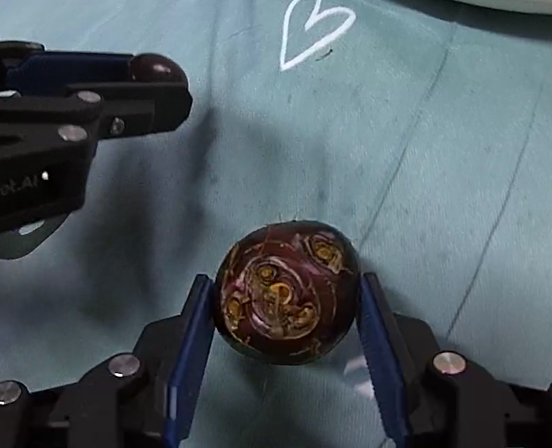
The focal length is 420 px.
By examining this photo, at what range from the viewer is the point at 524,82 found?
0.153m

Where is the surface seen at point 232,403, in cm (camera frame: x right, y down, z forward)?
(-1.6, 6.5, 14.1)

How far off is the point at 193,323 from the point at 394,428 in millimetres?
51

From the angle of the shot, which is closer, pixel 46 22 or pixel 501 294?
pixel 501 294

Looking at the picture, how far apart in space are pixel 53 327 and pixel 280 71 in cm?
16.3

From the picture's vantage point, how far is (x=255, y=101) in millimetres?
189

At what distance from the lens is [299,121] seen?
179 mm

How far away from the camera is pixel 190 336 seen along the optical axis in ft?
0.299

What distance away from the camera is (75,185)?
0.277 feet

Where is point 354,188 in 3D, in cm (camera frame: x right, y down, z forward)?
(3.0, -1.4, 16.0)

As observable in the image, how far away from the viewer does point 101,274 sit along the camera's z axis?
0.176 metres

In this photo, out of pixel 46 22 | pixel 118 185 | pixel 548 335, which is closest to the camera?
pixel 548 335

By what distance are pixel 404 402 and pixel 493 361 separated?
0.074m

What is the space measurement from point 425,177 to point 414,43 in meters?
0.069

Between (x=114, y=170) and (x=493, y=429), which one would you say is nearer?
(x=493, y=429)

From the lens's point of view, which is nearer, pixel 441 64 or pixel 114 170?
pixel 441 64

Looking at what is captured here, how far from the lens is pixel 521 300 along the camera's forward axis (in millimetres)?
128

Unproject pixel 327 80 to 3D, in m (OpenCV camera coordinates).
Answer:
(0.023, -0.065, 0.181)

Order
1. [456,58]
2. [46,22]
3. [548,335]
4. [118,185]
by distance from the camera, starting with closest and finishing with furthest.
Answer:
[548,335], [456,58], [118,185], [46,22]

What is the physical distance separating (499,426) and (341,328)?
0.056 meters

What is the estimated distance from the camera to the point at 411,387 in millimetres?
73

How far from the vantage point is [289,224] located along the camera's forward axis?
0.118 meters
